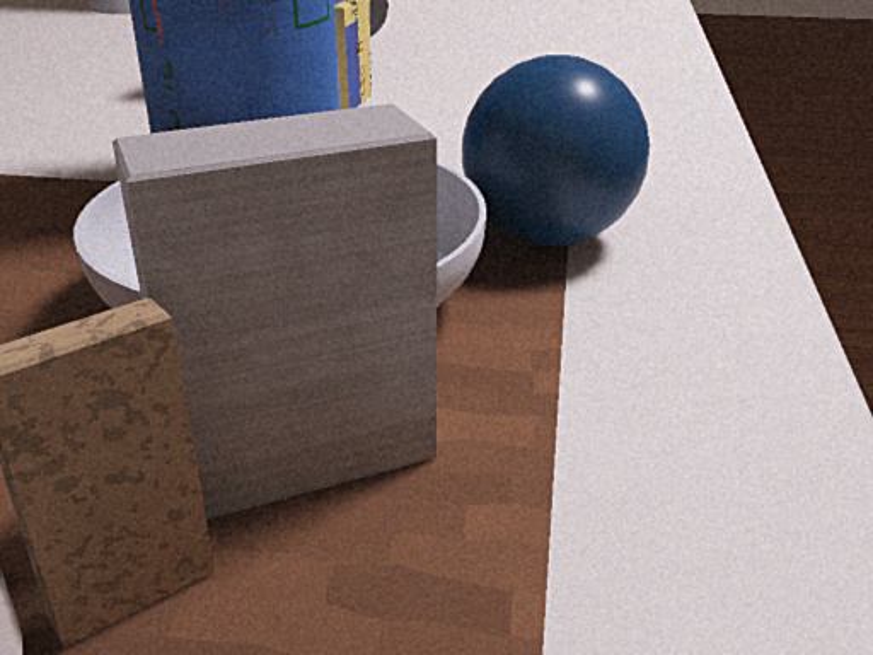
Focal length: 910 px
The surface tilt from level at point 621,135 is 64 degrees.
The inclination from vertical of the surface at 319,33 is 0 degrees.
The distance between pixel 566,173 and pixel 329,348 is 11 centimetres.
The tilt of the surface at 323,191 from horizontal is 90 degrees.
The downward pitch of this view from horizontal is 31 degrees.
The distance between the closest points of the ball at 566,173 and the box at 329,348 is 7 centimetres.
